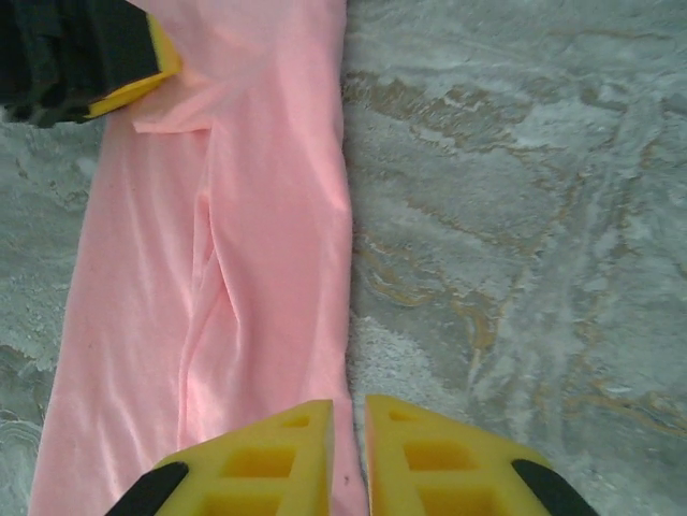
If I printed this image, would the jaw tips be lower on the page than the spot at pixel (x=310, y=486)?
No.

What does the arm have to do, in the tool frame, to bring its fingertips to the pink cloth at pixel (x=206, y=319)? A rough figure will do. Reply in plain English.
You'd move 8 centimetres to the left, 7 centimetres down and 14 centimetres forward.

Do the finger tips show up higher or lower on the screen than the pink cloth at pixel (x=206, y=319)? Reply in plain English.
The finger tips are lower in the image.

